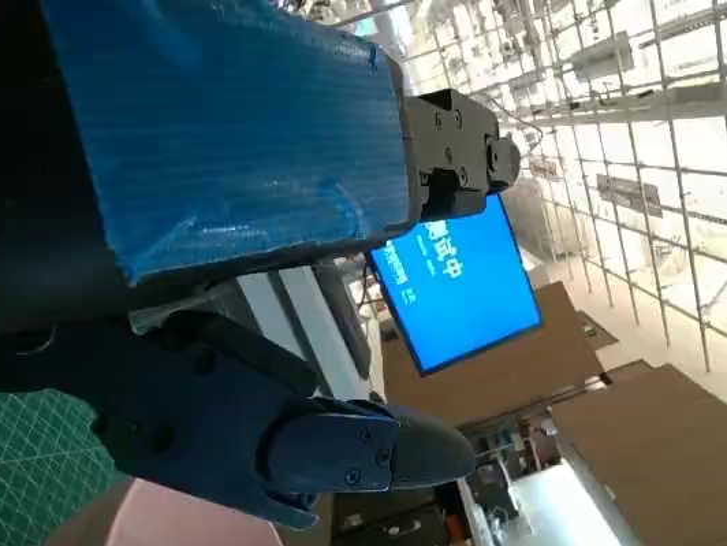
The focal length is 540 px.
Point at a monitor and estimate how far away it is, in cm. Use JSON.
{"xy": [458, 293], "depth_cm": 129.1}
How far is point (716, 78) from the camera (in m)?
2.895
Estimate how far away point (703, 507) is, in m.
2.495
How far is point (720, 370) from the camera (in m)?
3.722
